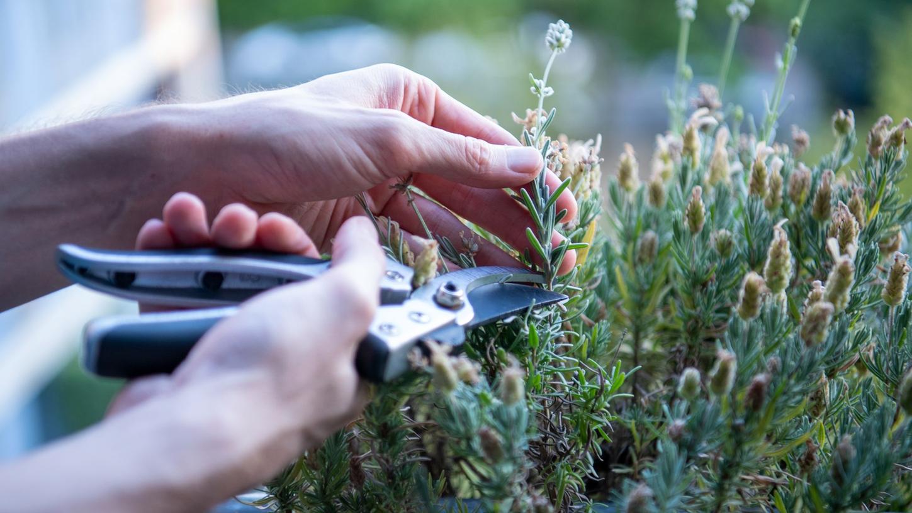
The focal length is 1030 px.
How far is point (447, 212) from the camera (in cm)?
54.0
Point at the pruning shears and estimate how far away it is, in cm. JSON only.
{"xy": [264, 273], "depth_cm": 41.7}
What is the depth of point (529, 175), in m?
0.455
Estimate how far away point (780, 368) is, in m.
0.379
